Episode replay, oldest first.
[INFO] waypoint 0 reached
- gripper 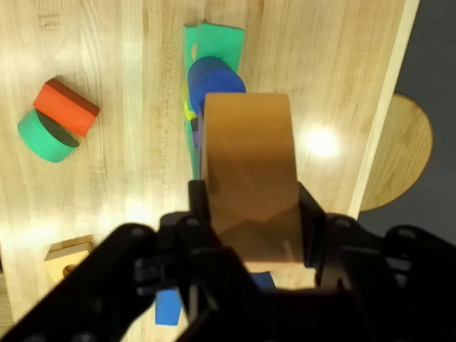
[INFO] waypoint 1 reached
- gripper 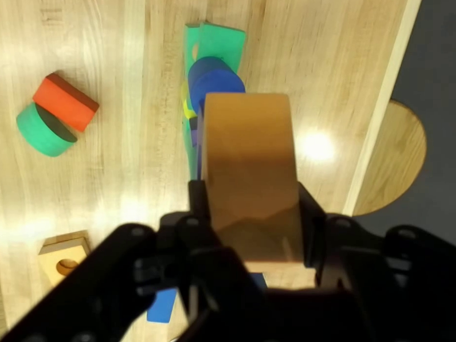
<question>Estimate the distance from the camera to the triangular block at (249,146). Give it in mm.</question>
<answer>158</answer>
